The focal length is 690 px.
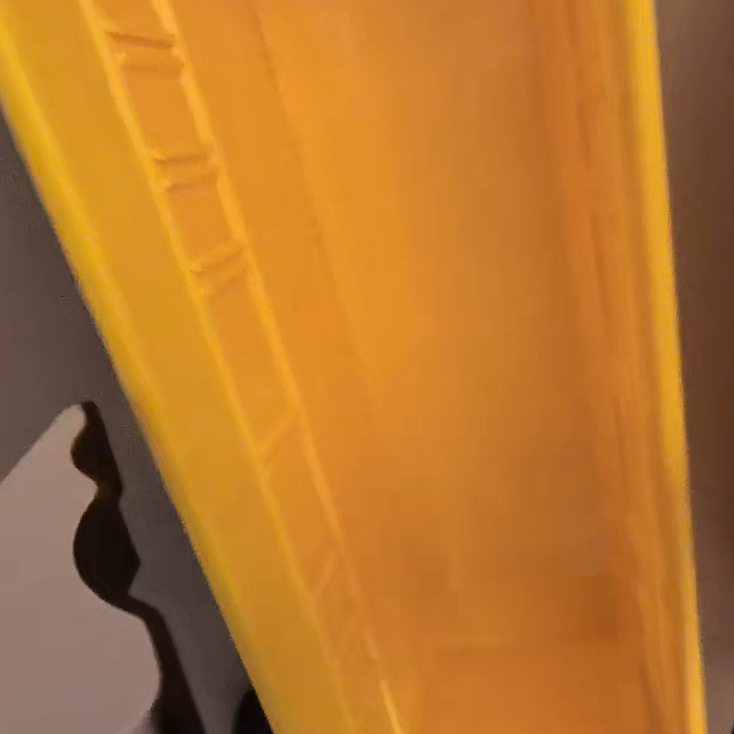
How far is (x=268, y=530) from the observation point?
0.582 ft

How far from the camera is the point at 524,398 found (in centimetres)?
24.2

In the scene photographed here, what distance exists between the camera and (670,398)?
134mm

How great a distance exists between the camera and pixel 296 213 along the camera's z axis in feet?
0.721

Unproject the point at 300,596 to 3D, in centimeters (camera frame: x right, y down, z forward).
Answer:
(-1.7, 6.2, 18.5)

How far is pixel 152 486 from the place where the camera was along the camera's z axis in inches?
12.34

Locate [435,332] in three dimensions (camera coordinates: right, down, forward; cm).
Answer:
(2.6, -1.1, 24.1)

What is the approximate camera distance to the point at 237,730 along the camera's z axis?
34.1cm

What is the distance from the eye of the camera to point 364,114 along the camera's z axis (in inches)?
8.70

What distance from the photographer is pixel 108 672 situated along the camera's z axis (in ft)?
0.246

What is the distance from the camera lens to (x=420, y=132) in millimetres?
219
